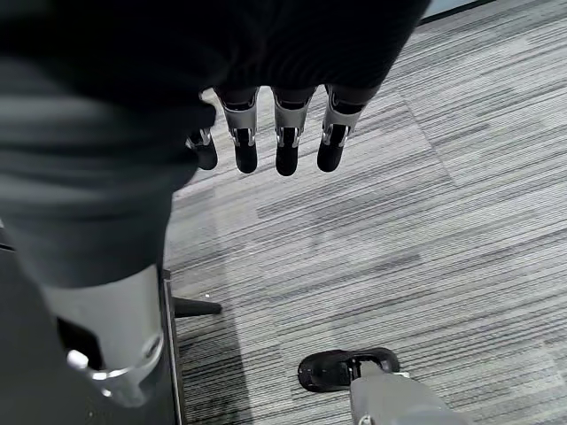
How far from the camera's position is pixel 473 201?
56.4cm

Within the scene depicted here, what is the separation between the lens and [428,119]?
64.0cm

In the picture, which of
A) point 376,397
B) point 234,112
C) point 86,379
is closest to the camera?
point 234,112

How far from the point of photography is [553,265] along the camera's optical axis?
49.9cm

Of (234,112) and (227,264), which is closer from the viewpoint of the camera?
(234,112)

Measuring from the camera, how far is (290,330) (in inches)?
22.57

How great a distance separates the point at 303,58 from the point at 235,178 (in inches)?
25.79

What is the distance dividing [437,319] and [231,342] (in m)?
0.405

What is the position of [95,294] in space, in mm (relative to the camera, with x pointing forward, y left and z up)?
(62, 38, -15)

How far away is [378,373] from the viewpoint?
0.461 metres

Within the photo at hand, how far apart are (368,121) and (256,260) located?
0.431m

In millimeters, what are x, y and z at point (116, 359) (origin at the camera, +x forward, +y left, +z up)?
(74, 40, -35)

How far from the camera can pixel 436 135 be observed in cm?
62.4

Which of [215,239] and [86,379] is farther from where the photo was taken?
[215,239]

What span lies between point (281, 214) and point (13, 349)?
0.518m

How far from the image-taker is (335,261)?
23.31 inches

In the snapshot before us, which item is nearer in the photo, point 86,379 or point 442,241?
point 86,379

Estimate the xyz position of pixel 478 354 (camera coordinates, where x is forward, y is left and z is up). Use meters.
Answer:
(0.487, -0.367, -0.222)

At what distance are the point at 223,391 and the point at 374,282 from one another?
37.7cm

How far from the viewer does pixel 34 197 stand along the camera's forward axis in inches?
1.91

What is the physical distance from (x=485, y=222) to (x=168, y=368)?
61.4cm

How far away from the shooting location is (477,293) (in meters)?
0.514

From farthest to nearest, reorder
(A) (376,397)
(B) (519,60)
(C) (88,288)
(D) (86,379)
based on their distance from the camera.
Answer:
(B) (519,60) > (A) (376,397) > (D) (86,379) > (C) (88,288)
